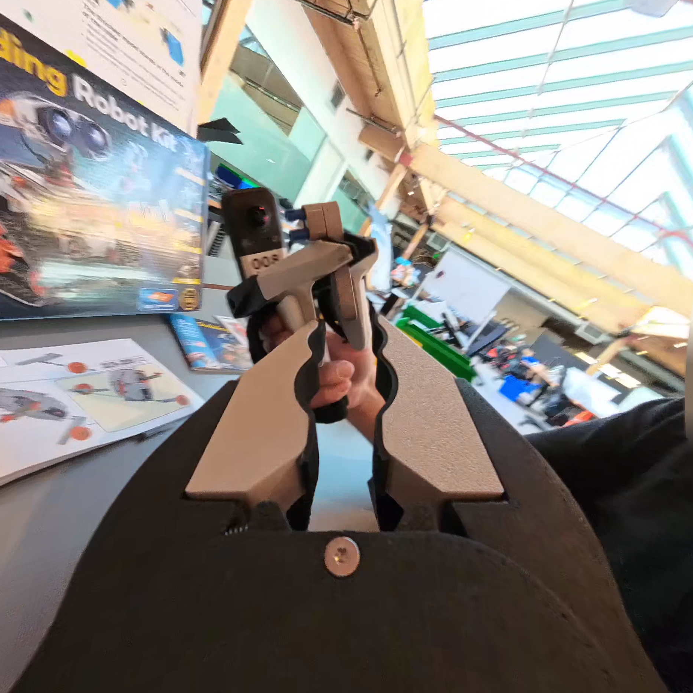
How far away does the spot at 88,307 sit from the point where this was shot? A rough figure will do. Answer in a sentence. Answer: The spot at 88,307 has a depth from the camera of 0.3 m.
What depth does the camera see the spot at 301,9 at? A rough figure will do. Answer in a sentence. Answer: From the lens, the spot at 301,9 is about 4.2 m away.
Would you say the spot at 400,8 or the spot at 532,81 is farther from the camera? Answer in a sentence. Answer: Of the two, the spot at 400,8 and the spot at 532,81, the farther is the spot at 532,81.
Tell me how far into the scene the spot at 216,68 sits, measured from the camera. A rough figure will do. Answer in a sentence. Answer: The range from the camera to the spot at 216,68 is 2.6 m.
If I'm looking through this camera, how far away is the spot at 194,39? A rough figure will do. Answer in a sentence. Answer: The distance from the camera to the spot at 194,39 is 0.4 m.
